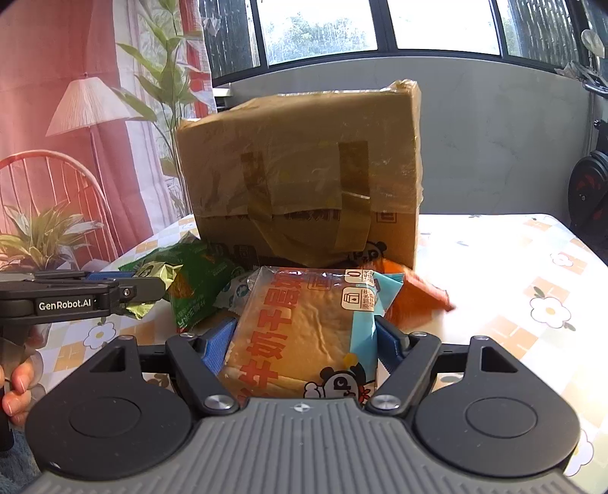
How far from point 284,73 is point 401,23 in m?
0.743

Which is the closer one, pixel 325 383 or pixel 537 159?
pixel 325 383

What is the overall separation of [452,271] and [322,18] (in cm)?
163.0

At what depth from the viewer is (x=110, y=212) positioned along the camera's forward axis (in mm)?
537

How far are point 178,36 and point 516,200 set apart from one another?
5.935 feet

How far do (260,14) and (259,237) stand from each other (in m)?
1.693

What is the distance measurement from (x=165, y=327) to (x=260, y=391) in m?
0.255

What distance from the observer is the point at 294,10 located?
1.212 metres

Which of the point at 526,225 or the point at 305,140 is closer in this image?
the point at 305,140

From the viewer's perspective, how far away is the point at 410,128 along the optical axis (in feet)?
0.727

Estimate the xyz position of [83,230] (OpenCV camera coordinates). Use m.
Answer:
(-0.468, -0.047, 0.470)

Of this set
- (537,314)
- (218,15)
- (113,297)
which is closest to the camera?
(113,297)

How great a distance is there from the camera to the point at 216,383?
0.063 m

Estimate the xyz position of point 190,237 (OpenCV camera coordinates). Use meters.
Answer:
(-0.149, -0.019, 0.357)

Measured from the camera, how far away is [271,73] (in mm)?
1331

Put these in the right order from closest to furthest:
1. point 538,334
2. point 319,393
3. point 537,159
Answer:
point 319,393 → point 538,334 → point 537,159

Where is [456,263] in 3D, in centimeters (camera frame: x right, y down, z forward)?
(20.4, 1.5, 33.8)

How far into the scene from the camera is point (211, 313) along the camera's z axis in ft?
1.033

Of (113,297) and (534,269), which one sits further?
(534,269)

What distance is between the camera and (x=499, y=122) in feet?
3.735

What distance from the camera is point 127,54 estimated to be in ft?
1.576

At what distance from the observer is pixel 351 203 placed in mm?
273

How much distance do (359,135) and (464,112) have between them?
54.45 inches
